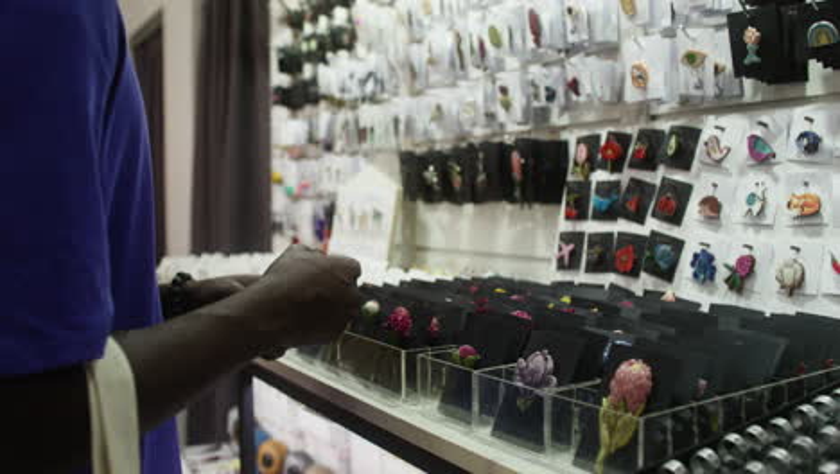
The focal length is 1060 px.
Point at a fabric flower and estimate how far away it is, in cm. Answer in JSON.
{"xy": [630, 386], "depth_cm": 84.7}
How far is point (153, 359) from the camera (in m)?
0.696
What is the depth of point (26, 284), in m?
0.629
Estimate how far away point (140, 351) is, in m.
0.696
